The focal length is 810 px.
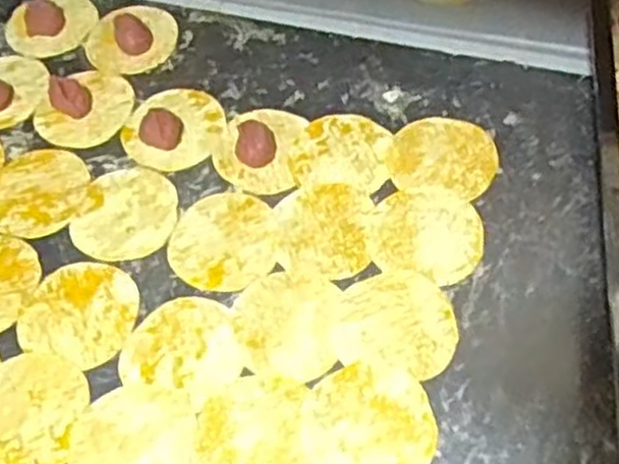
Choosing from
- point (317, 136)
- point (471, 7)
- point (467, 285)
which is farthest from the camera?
point (471, 7)

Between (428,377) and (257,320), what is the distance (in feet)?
0.40

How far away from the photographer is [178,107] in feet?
2.19

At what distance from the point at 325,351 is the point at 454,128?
216mm

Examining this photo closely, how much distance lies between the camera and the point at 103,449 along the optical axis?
51.3 centimetres

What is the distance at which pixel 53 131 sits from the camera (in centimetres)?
66.3

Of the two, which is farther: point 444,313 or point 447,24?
point 447,24

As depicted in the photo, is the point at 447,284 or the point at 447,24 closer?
the point at 447,284

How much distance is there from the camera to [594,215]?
0.59 m

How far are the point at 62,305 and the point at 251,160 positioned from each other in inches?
7.00

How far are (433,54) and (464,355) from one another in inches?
10.78

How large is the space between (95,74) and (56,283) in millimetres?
207

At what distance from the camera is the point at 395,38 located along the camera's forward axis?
69.8 cm

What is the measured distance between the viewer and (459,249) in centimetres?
57.8

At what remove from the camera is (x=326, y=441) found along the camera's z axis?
0.51m

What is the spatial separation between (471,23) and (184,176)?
287 mm

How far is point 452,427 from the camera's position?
50.9 centimetres

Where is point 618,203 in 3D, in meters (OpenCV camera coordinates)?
(0.206, -0.019, 0.541)

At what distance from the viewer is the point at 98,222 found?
61.2cm

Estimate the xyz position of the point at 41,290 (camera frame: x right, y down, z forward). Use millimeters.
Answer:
(-194, 42, 580)

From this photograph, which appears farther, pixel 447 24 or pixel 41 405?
pixel 447 24

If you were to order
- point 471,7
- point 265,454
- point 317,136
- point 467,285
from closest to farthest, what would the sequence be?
point 265,454 < point 467,285 < point 317,136 < point 471,7

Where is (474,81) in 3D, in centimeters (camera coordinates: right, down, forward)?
(13.6, -12.4, 66.7)
